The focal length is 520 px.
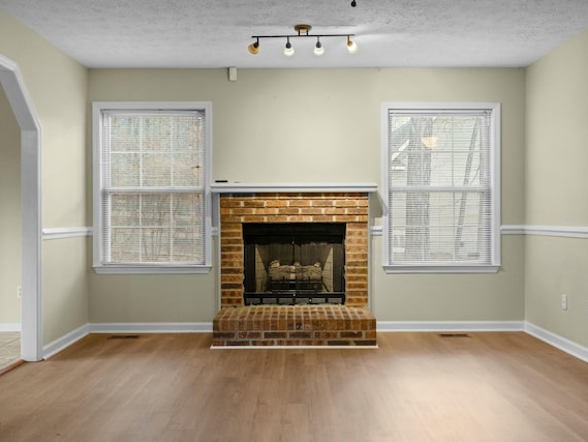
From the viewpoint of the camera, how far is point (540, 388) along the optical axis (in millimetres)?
3390

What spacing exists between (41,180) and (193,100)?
62.9 inches

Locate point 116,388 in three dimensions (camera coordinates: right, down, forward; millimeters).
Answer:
(-1172, 1104, 3430)

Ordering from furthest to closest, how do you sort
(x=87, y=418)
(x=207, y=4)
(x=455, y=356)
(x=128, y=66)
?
(x=128, y=66), (x=455, y=356), (x=207, y=4), (x=87, y=418)

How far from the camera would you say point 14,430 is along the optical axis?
2.77 meters

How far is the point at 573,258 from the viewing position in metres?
4.18

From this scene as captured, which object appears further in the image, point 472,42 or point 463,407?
point 472,42

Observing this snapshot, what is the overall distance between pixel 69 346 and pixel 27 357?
503 mm

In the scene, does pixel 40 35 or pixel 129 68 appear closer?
pixel 40 35

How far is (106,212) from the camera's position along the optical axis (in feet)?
16.6

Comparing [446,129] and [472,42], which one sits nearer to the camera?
[472,42]

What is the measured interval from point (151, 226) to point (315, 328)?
6.20 ft

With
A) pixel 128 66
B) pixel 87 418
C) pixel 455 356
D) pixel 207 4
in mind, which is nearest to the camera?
pixel 87 418

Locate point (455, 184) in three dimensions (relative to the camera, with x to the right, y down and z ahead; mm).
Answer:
(1561, -350, 5020)

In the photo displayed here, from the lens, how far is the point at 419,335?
4.85 meters

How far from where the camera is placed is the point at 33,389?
341 cm

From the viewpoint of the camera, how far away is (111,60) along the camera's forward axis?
4.74 metres

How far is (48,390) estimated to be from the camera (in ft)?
11.1

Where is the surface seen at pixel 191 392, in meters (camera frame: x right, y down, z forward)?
(-0.66, 1.10, 3.33)

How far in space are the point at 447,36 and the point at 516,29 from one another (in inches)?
19.6

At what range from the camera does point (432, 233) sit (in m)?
5.03

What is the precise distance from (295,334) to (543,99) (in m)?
3.04

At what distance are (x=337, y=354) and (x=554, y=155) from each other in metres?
2.51
